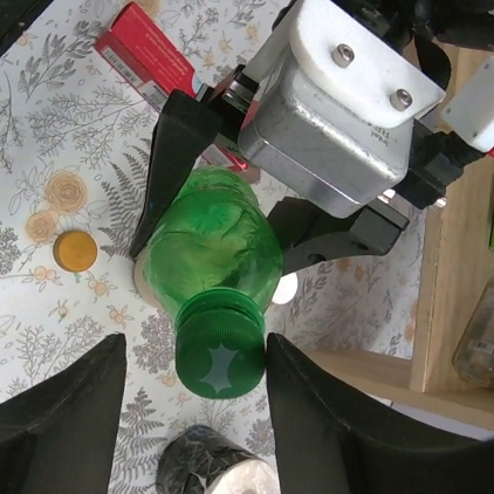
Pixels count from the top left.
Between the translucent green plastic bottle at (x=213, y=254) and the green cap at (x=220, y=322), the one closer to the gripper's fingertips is the green cap.
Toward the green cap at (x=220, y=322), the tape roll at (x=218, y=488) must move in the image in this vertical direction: up.
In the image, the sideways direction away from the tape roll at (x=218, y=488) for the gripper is left.
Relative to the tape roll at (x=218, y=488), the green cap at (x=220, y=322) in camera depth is closer.
